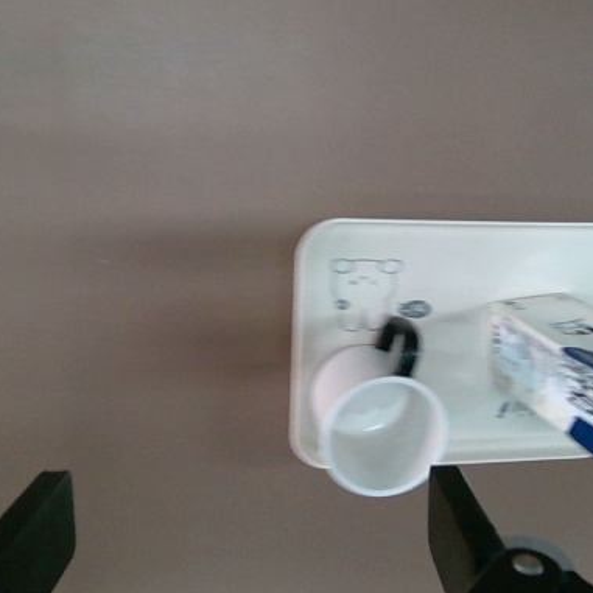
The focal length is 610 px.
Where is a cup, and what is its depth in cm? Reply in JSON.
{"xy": [378, 419], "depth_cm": 52.8}
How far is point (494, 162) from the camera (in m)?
0.498
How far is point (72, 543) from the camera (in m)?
0.151
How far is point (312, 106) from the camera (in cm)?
47.0
